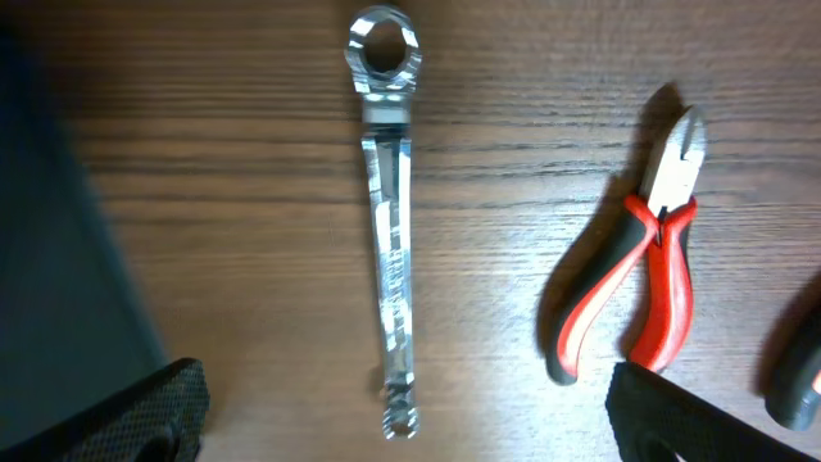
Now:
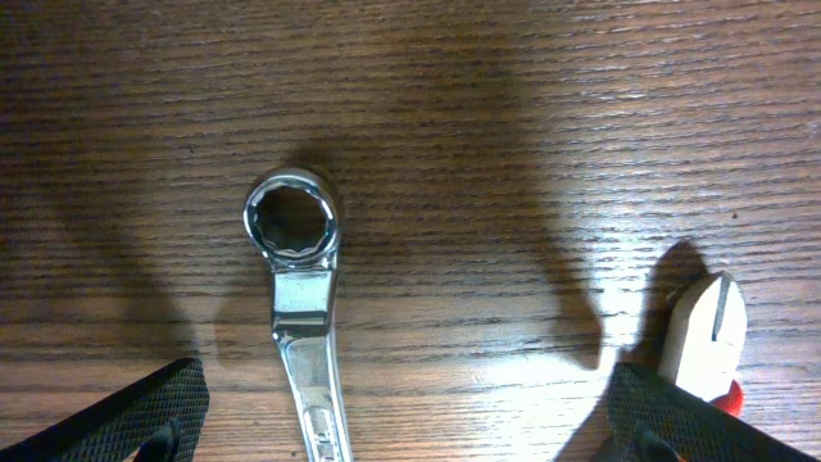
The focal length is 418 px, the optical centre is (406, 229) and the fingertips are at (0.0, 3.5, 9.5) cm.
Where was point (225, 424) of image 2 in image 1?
[307, 232]
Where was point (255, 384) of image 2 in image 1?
[335, 197]
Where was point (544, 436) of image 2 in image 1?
[549, 247]
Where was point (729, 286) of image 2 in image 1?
[696, 118]
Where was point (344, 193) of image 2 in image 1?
[421, 34]
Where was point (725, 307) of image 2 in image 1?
[692, 132]
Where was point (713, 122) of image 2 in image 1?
out of view
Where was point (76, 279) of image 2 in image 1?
[205, 102]
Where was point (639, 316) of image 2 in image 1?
[629, 147]
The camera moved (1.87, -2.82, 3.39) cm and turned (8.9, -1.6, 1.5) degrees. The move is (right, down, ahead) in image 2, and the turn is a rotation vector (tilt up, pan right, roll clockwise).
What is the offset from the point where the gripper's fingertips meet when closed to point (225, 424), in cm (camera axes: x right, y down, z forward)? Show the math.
Same point in image 1: (307, 232)
Lens distortion: small
Without the rotation = (307, 232) rotated by (-8.9, 1.6, -1.5) degrees = (319, 300)
Parallax in y = 300 - 424 = -124 px
Pixels from centre = 300 - 229 = 71 px
Depth = (focal length * move down - pixels from centre * move ahead) / parallax = (418 * (-2.82) - 71 * 3.39) / (-124) = (-1178.76 - 240.69) / (-124) = -1419.45 / (-124) = 11.4 cm
Right of the camera = (x - centre x) * depth / focal length = (225 - 406) * 11.4 / 418 = -4.9 cm
Down from the camera = (y - centre y) * depth / focal length = (424 - 229) * 11.4 / 418 = 5.3 cm
From the fingertips = (right, down, depth) - fingertips = (-4.9, 5.3, 11.4) - (0.0, 3.5, 9.5) = (-4.9, 1.8, 1.9) cm
Would the fingertips close on that exact spot? no
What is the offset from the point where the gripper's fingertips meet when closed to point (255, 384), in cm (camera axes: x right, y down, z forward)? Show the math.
Same point in image 1: (335, 197)
Lens distortion: small
Without the rotation = (335, 197) rotated by (-8.9, 1.6, -1.5) degrees = (347, 264)
Parallax in y = 264 - 384 = -120 px
Pixels from centre = 264 - 229 = 35 px
Depth = (focal length * move down - pixels from centre * move ahead) / parallax = (418 * (-2.82) - 35 * 3.39) / (-120) = (-1178.76 - 118.65) / (-120) = -1297.41 / (-120) = 10.8 cm
Right of the camera = (x - centre x) * depth / focal length = (255 - 406) * 10.8 / 418 = -3.9 cm
Down from the camera = (y - centre y) * depth / focal length = (384 - 229) * 10.8 / 418 = 4.0 cm
From the fingertips = (right, down, depth) - fingertips = (-3.9, 4.0, 10.8) - (0.0, 3.5, 9.5) = (-3.9, 0.5, 1.3) cm
Would the fingertips close on that exact spot? maybe
